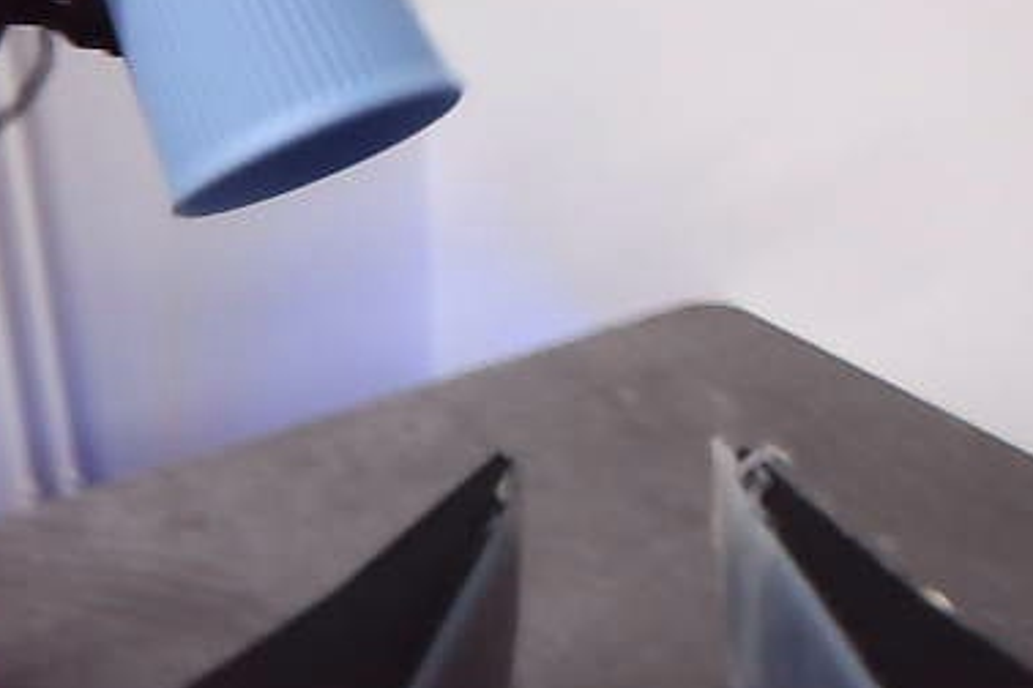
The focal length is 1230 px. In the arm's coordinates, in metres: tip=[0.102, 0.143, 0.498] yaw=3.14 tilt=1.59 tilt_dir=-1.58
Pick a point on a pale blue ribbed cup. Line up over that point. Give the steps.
Pale blue ribbed cup: at (280, 58)
Spot straight below the gripper: below the image
Gap right in the image ≈ -0.079 m
Gap up in the image ≈ 0.165 m
Image right, in the arm's axes = (cos(yaw), sin(yaw)) = (cos(3.14), sin(3.14)) = (-1.000, 0.002)
Image up, in the arm's axes = (-sin(yaw), cos(yaw)) = (-0.002, -1.000)
Move = gap right × image right + gap up × image up = -0.079 × (-1.000, 0.002) + 0.165 × (-0.002, -1.000) = (0.079, -0.165) m
Target = tip + move = (0.102, 0.143) + (0.079, -0.165) = (0.181, -0.022) m
Length of the move = √(0.079² + (-0.165)²) = 0.183 m
Lined up to begin with (within 0.02 m)? 0.183 ≥ 0.02, so no
